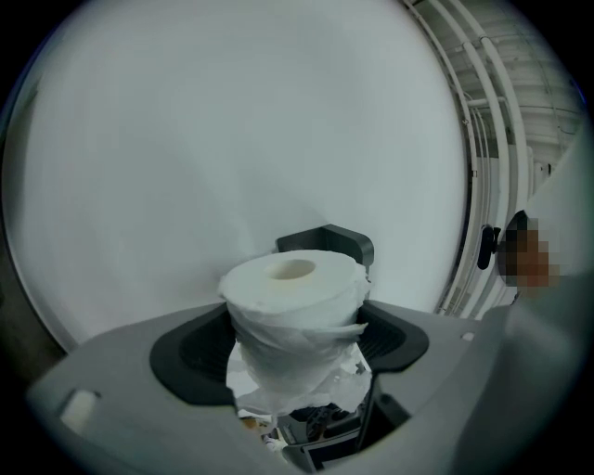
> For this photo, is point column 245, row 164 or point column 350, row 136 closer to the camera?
point column 245, row 164
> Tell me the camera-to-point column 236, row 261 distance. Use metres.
around 0.204 metres
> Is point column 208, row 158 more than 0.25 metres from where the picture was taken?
no
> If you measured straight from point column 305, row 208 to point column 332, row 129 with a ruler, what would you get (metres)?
around 0.152 metres
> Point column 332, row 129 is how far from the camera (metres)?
around 0.209 metres
